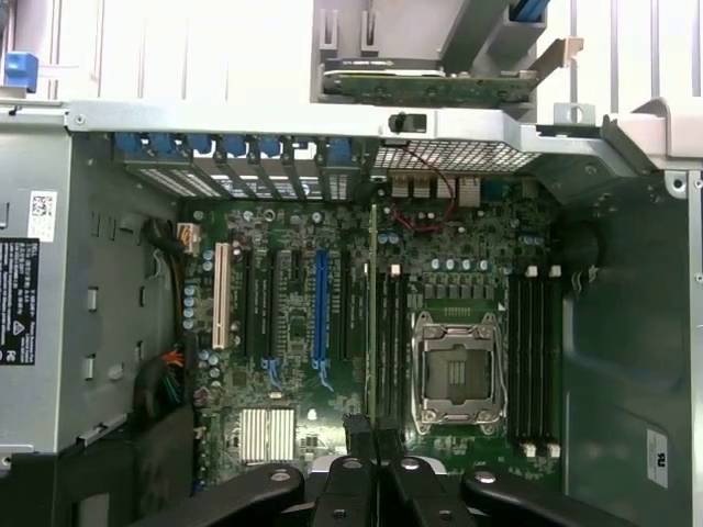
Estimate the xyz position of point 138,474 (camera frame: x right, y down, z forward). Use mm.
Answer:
(-123, 120, 249)

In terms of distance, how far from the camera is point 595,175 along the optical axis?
26.5cm

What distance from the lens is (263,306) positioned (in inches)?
14.41

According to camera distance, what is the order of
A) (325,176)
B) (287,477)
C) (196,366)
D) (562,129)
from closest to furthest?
(287,477) < (562,129) < (325,176) < (196,366)

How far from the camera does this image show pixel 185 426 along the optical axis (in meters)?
0.321

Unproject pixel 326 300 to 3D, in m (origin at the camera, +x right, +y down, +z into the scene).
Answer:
(-0.020, 0.027, 0.368)

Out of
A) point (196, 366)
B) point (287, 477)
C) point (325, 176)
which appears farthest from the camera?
point (196, 366)

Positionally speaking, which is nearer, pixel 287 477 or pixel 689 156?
pixel 287 477

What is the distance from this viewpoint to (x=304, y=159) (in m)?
0.264

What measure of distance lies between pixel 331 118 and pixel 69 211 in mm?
144

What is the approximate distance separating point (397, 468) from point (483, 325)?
10.91 inches

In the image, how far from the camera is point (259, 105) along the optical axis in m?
0.220

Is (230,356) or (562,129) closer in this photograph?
(562,129)

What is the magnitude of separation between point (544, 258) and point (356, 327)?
17.4 cm

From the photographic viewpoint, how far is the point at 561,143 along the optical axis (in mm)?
241

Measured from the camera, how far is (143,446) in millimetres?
256

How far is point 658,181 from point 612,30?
0.868 ft

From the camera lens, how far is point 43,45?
15.47 inches

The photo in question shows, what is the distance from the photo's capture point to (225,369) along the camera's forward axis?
0.364 meters

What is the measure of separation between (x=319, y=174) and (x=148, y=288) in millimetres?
154

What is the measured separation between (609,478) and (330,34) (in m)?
0.413

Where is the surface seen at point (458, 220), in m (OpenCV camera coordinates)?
(0.094, -0.042, 0.375)

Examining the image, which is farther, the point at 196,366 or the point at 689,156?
the point at 196,366
